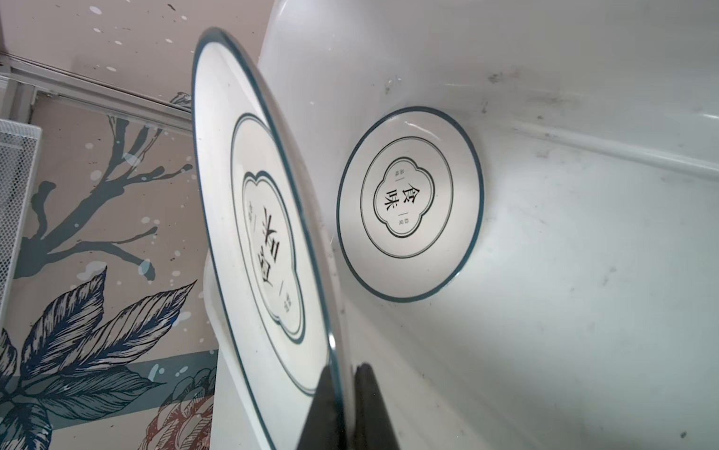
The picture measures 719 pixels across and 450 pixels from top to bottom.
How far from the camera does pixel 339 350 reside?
81 mm

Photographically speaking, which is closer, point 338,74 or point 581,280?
point 581,280

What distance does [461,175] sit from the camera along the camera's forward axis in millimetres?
283

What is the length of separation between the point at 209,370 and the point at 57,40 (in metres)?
0.626

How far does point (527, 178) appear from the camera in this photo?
248mm

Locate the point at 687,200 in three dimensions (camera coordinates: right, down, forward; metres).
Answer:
(0.186, -0.014, 0.187)

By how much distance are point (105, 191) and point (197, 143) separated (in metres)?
0.548

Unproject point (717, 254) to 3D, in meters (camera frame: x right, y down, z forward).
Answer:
(0.190, 0.014, 0.179)

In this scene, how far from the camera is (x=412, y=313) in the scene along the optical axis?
1.038 feet

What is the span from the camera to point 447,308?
11.37 inches

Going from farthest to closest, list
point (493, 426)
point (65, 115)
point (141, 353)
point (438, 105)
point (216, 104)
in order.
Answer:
point (141, 353) > point (65, 115) > point (438, 105) > point (493, 426) > point (216, 104)

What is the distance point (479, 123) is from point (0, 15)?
627 millimetres

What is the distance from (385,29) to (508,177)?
153 mm

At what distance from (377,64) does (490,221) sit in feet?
0.630

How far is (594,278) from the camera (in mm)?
216

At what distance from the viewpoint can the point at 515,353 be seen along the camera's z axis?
24.8 centimetres

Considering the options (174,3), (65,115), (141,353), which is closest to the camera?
(174,3)

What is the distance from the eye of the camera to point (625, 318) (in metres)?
0.204

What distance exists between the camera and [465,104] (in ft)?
0.942

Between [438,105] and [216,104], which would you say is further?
[438,105]

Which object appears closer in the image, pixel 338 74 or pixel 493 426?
pixel 493 426

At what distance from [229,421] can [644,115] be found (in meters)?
0.681

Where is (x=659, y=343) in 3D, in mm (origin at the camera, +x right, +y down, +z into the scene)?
(170, 62, 193)
